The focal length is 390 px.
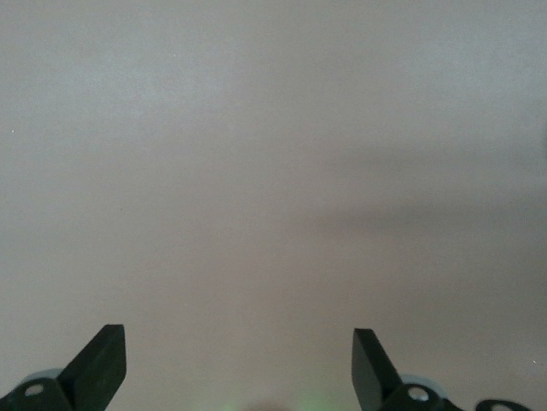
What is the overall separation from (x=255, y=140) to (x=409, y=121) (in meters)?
0.239

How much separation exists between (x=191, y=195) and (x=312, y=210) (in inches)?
7.78

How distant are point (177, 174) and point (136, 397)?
16.84 inches

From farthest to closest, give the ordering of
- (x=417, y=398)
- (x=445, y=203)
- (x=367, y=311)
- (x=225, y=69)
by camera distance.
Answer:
1. (x=367, y=311)
2. (x=445, y=203)
3. (x=225, y=69)
4. (x=417, y=398)

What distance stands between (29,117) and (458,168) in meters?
0.679

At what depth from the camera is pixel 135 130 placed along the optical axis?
59.7cm

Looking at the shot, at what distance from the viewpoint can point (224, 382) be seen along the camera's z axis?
2.294 ft

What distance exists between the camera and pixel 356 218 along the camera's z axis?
630 millimetres

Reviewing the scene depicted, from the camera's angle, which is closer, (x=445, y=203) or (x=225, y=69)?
(x=225, y=69)

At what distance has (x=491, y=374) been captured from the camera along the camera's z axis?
2.274ft

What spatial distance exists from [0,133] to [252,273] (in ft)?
1.513

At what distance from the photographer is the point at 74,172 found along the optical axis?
612 mm

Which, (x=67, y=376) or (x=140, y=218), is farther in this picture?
(x=140, y=218)

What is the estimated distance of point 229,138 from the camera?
0.600 m

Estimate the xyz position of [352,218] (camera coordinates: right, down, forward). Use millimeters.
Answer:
(128, 21, 630)

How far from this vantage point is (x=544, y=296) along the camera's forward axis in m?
0.660

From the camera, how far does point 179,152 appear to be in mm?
605

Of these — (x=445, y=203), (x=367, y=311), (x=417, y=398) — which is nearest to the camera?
(x=417, y=398)

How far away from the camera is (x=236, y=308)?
66.5 cm

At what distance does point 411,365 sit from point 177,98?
604 mm

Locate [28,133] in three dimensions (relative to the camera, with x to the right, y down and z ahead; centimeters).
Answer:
(-38.8, -11.4, 59.8)

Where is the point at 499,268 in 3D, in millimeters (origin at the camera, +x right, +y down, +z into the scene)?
(376, 105, 649)
